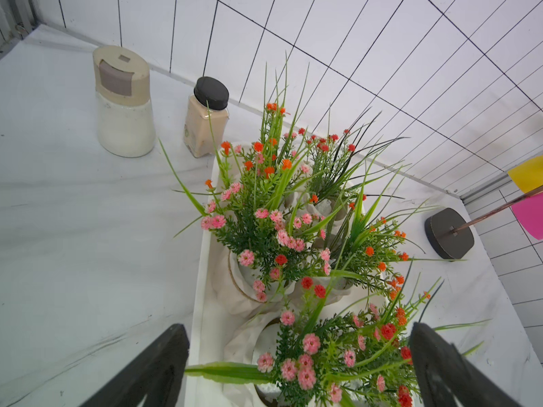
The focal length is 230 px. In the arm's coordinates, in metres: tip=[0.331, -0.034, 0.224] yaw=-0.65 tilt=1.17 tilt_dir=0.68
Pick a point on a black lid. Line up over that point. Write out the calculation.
Black lid: at (211, 92)
Spot straight below the gripper: (197, 362)
Error right in the image ≈ -0.066 m (as if seen from straight overhead; perspective puts the point's pixel right of the landing spot)
Error up in the image ≈ 0.262 m
Image right, in the arm's axes = (cos(yaw), sin(yaw)) = (cos(-0.65), sin(-0.65)) = (0.796, -0.605)
Image up, in the arm's axes = (-sin(yaw), cos(yaw)) = (0.605, 0.796)
Move = error right · image right + error up · image up = -0.066 · (0.796, -0.605) + 0.262 · (0.605, 0.796) = (0.106, 0.248) m
New position = tip + move = (0.331, -0.034) + (0.106, 0.248) = (0.437, 0.214) m
Length of the move = √(0.106² + 0.248²) = 0.270 m
Lined up to begin with (within 0.02 m)? 0.270 ≥ 0.02, so no
